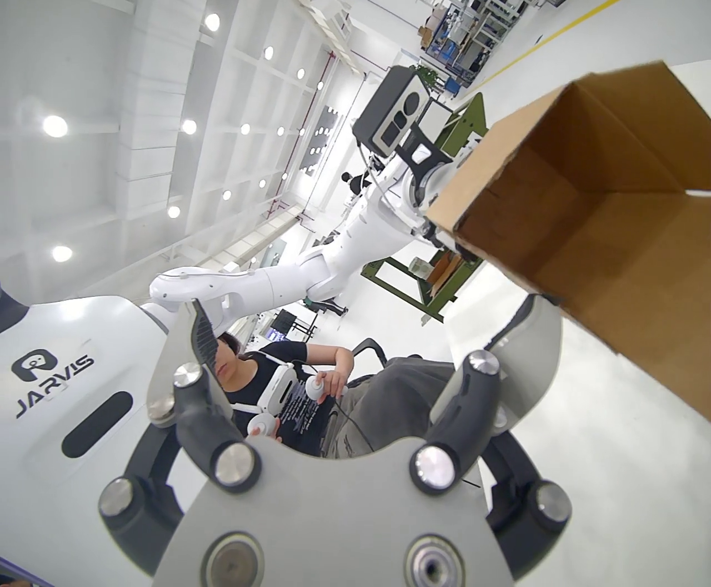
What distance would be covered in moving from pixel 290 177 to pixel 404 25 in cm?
361.1

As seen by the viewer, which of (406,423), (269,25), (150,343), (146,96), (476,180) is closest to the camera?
(476,180)

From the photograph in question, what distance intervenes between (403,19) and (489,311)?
421.8 centimetres

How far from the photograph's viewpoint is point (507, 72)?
7.090 ft

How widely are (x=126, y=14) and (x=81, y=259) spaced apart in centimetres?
303.7

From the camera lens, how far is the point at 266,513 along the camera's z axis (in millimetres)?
50

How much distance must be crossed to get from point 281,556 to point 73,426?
30.2 centimetres

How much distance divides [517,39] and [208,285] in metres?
3.299

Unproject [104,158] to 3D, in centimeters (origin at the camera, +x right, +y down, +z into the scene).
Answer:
(-317.0, -153.6, 315.8)

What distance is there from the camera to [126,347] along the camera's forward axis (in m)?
0.280

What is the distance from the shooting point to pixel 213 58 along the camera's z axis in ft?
11.391

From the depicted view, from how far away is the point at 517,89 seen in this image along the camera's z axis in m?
1.812

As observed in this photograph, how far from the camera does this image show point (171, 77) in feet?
10.541

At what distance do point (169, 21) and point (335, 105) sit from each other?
3019mm

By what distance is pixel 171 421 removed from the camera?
0.230 ft

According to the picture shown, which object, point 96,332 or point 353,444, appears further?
point 353,444

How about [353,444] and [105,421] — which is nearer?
[105,421]

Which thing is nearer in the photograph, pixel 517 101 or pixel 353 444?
pixel 353 444

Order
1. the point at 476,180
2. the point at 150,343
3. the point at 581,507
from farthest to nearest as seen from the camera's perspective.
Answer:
the point at 150,343 > the point at 581,507 > the point at 476,180

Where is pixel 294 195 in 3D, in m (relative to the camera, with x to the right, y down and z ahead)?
(-1.325, -1.904, 6.088)

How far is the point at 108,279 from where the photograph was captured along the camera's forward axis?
3.682 metres

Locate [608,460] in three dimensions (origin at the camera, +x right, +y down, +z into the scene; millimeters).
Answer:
(244, 173, 222)

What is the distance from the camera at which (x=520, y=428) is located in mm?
326
